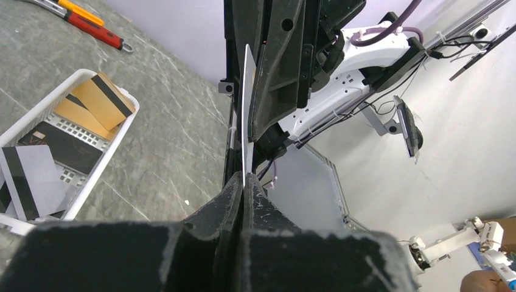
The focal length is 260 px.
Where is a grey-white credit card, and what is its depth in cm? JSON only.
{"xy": [34, 185], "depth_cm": 29.9}
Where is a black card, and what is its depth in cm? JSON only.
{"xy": [76, 154], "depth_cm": 36.4}
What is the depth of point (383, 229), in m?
1.97
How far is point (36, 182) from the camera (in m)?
0.30
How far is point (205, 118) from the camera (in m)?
0.67
